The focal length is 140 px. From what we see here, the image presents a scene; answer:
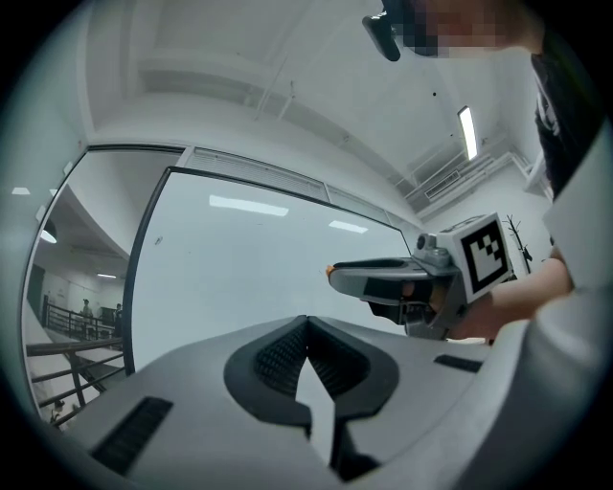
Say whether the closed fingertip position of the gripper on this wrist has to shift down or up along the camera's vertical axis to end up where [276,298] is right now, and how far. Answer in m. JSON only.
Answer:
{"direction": "down", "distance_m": 0.061}

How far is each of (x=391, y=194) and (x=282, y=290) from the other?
2880 millimetres

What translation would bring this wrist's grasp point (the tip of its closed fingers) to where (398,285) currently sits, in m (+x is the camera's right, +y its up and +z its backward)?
(0.078, 0.015, -0.009)

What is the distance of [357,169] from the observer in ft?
6.50

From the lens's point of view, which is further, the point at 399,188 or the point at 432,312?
the point at 399,188

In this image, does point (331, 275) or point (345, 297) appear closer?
point (331, 275)

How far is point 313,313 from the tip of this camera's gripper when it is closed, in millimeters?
242

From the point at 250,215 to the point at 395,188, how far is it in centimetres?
353.1

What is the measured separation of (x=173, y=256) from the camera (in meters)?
0.22

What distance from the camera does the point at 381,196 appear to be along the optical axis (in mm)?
2057

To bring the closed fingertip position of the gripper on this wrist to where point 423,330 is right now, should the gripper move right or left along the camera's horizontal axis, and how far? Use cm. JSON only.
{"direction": "right", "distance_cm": 11.6}

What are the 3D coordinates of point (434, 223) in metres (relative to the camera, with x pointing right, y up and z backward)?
(3.344, 0.570, -3.041)

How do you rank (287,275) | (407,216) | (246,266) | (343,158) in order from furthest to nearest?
1. (407,216)
2. (343,158)
3. (287,275)
4. (246,266)

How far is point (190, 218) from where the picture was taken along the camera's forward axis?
0.26 m

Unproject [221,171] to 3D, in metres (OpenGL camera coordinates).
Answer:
(-0.563, 0.489, -0.820)

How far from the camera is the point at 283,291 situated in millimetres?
312

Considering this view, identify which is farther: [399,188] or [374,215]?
[399,188]

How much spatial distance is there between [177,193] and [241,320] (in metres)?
0.32

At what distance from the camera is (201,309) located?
21.4 centimetres

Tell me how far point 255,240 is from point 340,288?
0.801ft

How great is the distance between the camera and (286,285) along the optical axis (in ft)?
1.06

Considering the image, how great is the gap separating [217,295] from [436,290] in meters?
0.32

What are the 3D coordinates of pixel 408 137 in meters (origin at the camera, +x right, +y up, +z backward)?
(1.756, 1.866, -1.837)

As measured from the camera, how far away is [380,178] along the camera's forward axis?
2508 mm

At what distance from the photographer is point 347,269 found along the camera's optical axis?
15.7 cm

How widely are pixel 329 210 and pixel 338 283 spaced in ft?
1.39

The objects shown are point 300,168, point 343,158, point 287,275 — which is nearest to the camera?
point 287,275
